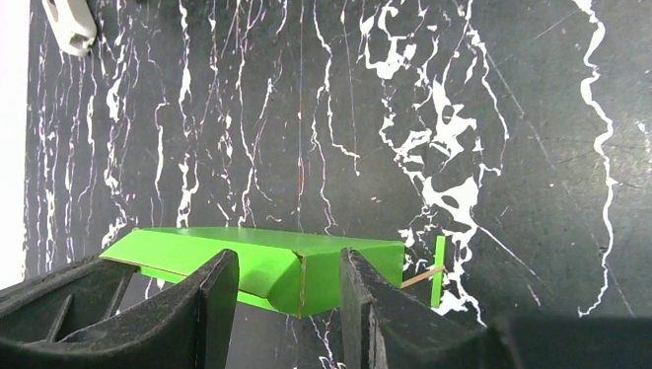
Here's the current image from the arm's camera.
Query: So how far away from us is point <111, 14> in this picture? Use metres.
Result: ~0.445 m
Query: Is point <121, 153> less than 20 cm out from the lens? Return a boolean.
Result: false
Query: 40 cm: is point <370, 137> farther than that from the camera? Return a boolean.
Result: false
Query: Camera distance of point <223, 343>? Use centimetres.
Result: ~11.7 cm
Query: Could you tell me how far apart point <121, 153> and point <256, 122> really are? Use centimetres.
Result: ~19.1 cm
